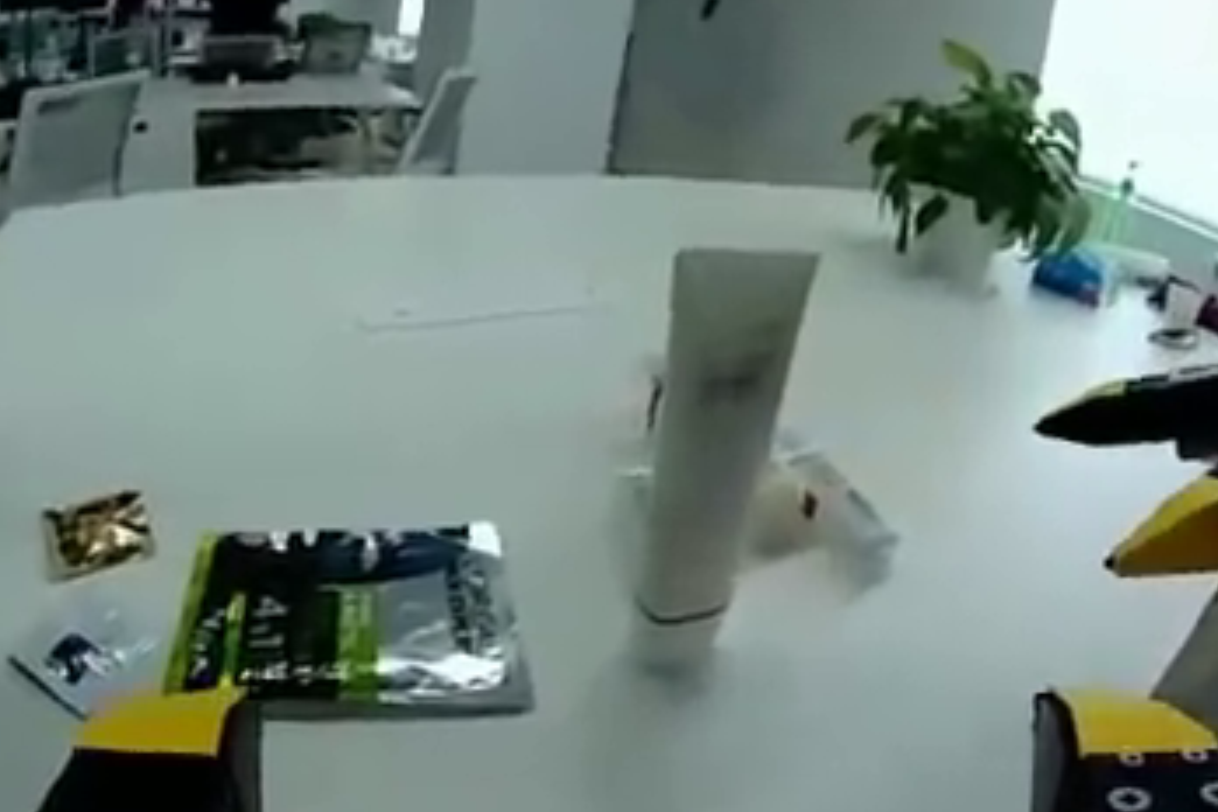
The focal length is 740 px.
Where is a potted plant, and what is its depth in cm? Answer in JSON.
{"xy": [967, 166], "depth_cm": 97.4}
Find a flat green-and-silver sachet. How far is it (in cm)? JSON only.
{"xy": [348, 621], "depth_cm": 29.9}
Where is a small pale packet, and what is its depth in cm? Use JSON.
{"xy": [75, 663], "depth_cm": 23.4}
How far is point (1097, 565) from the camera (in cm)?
42.6
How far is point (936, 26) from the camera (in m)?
2.585
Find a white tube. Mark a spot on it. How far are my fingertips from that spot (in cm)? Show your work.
Where the fingertips would meet: at (636, 653), depth ≈ 12.4 cm
White tube: at (708, 446), depth ≈ 26.5 cm
Forward = object depth − fingertip depth = 26.5 − 12.4 = 14.1 cm
Right of the fingertips ≈ 2.3 cm
Down from the fingertips ≈ -2.2 cm
Straight-line distance = √(forward² + right² + down²) = √(14.1² + 2.3² + (-2.2)²) = 14.5 cm
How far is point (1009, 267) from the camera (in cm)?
124.8
